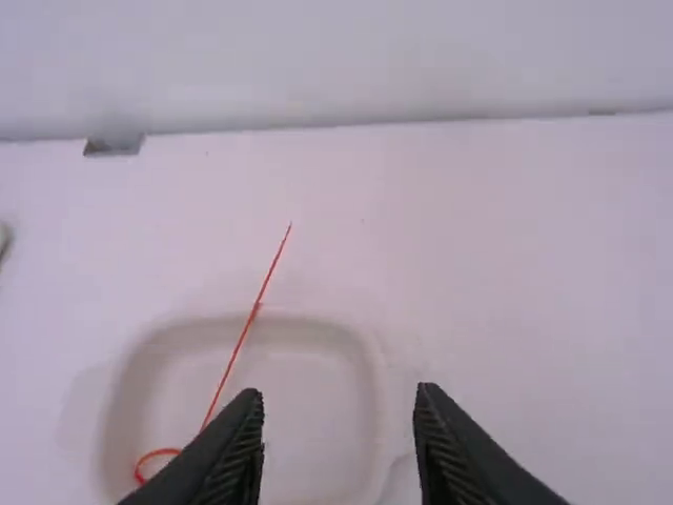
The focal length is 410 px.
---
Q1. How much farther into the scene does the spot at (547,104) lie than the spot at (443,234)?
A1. 9.0 centimetres.

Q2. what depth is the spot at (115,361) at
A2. 28.9 centimetres.

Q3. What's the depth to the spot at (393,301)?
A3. 35.6 centimetres.

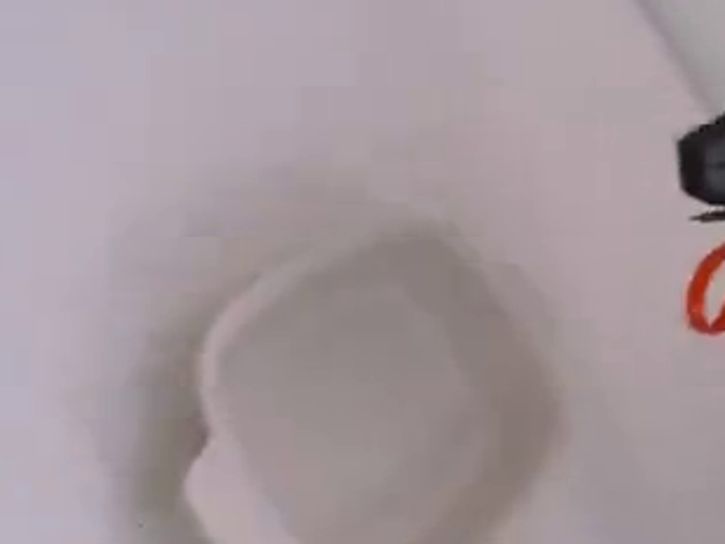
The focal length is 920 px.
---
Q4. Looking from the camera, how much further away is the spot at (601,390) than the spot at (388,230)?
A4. 11.9 centimetres.

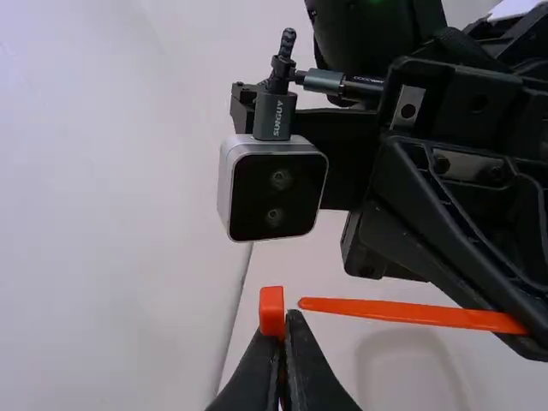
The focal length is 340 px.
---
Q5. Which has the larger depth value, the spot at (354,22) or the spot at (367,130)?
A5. The spot at (354,22).

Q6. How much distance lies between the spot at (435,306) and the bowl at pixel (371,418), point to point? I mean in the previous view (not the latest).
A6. 7.6 centimetres.

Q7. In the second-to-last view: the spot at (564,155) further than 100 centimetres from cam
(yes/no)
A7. No.

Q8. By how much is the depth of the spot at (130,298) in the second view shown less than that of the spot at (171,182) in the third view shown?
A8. 34.4 centimetres.

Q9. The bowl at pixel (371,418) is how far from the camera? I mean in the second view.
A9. 42.0 centimetres.

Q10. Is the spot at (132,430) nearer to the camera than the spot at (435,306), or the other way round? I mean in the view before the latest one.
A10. The spot at (132,430).

